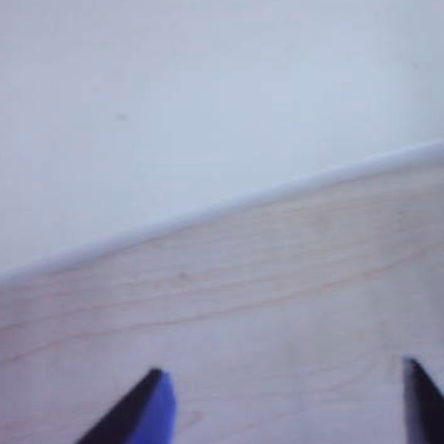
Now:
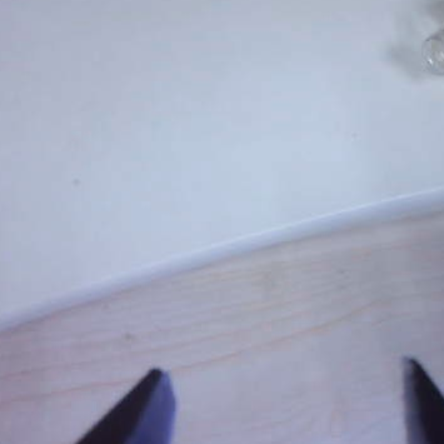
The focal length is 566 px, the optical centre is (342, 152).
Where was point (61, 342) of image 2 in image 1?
[117, 280]
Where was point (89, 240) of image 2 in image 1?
[137, 180]
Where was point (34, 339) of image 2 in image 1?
[89, 277]
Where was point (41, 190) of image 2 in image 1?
[87, 127]
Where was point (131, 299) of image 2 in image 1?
[184, 238]
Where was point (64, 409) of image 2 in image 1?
[121, 347]
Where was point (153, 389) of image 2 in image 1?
on the gripper
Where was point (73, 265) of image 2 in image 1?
[122, 206]
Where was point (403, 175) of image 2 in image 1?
out of view
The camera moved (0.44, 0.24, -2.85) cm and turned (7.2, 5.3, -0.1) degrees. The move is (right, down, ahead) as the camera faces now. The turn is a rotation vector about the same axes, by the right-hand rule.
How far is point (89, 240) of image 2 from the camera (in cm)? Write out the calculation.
In image 1: (137, 180)
Lens distortion: small
Corrected for the turn = (137, 180) rotated by (-7.2, -5.3, 0.1) degrees = (72, 254)
Parallax in x = 72 - 89 = -17 px
Pixels from centre = 72 - 342 = -270 px
Depth = (focal length * move right - pixels from centre * move ahead) / parallax = (566 * 0.44 - (-270) * (-2.85)) / (-17) = (249.04 - 769.5) / (-17) = -520.46 / (-17) = 30.6 cm
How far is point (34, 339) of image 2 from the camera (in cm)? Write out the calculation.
In image 1: (89, 277)
Lens distortion: small
Corrected for the turn = (89, 277) rotated by (-7.2, -5.3, 0.1) degrees = (12, 362)
Parallax in y = 362 - 339 = 23 px
Pixels from centre = 362 - 152 = 210 px
Depth = (focal length * move down - pixels from centre * move ahead) / parallax = (566 * 0.24 - 210 * (-2.85)) / 23 = (135.84 - (-598.5)) / 23 = 734.34 / 23 = 31.9 cm
